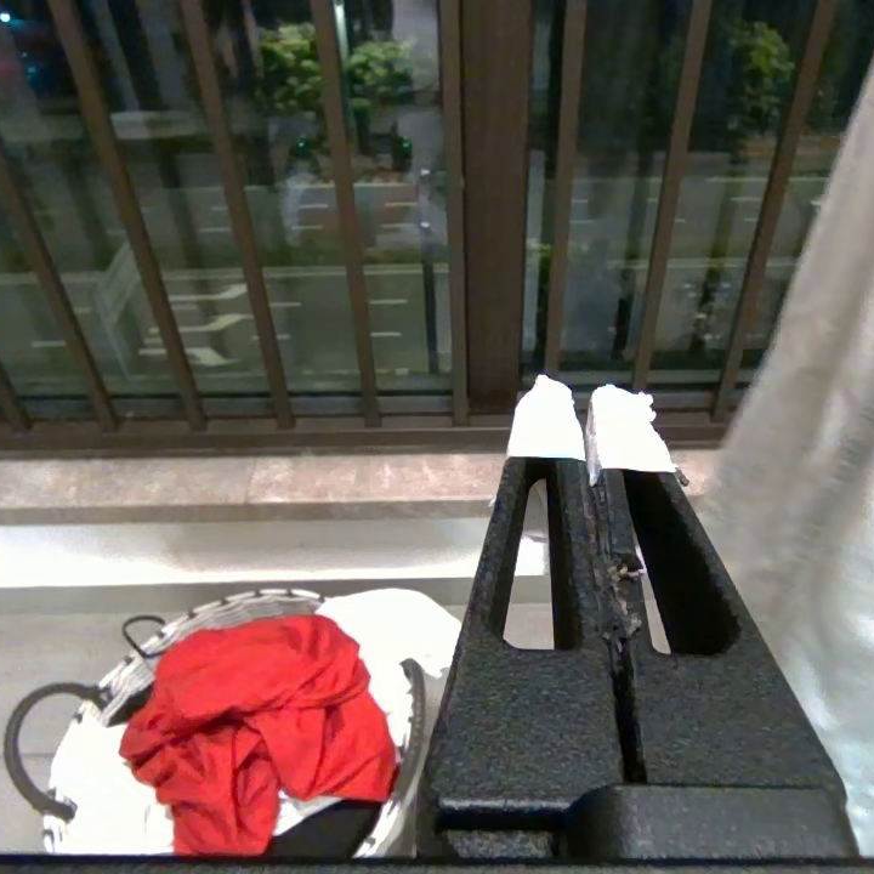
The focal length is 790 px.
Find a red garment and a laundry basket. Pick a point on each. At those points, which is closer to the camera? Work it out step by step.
Red garment: pixel (259, 720), depth ~ 70.9 cm
Laundry basket: pixel (107, 699), depth ~ 83.3 cm
Comparison: 70.9 < 83.3
Closer to the camera: red garment
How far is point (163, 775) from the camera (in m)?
0.704
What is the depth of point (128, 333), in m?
1.048
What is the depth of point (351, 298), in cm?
100.8
